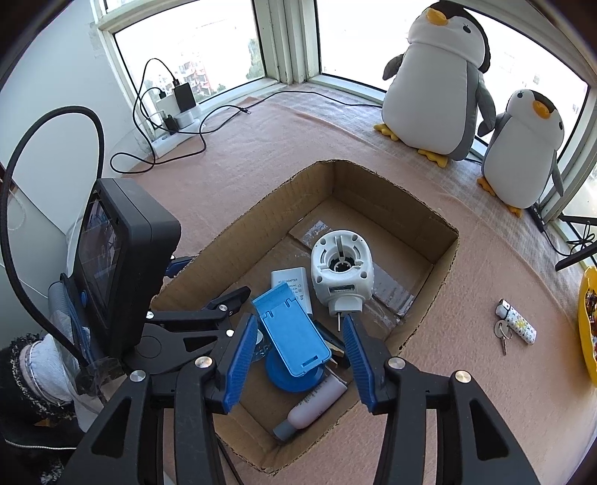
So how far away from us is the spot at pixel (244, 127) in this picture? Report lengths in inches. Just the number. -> 16.0
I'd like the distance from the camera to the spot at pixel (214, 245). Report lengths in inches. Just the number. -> 7.7
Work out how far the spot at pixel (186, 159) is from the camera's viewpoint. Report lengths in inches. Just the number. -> 14.7
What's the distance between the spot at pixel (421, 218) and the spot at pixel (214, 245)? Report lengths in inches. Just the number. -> 7.9
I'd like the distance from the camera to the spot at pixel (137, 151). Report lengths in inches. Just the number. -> 14.6
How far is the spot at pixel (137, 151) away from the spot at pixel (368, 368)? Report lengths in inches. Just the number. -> 21.8
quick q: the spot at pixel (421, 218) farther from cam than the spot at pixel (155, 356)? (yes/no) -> Yes.
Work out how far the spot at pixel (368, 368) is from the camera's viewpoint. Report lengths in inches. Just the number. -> 3.0
